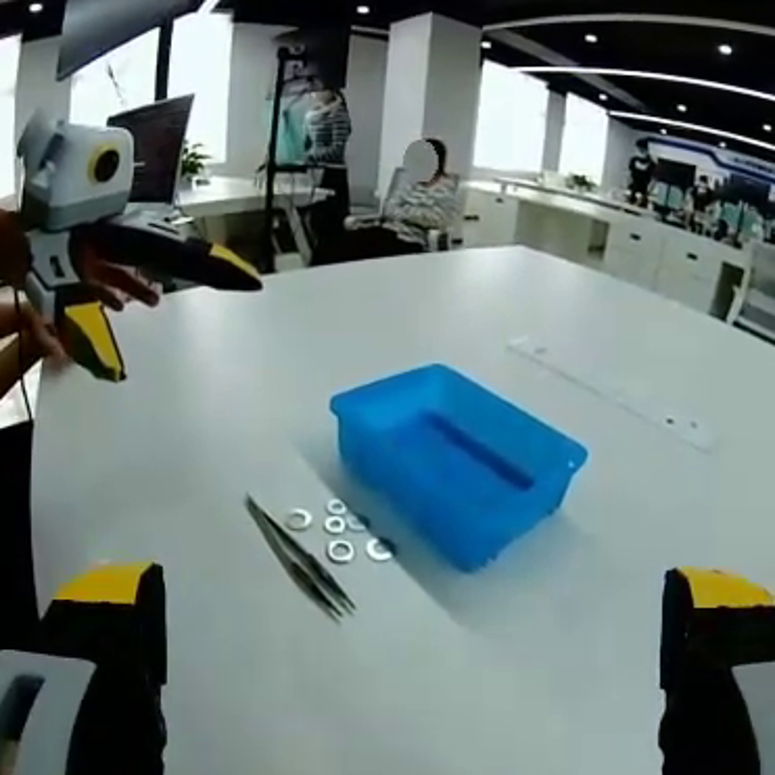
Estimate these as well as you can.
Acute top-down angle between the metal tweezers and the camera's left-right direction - 45°
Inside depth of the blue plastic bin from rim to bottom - 2 in
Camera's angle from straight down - 60°
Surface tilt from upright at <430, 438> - 87°
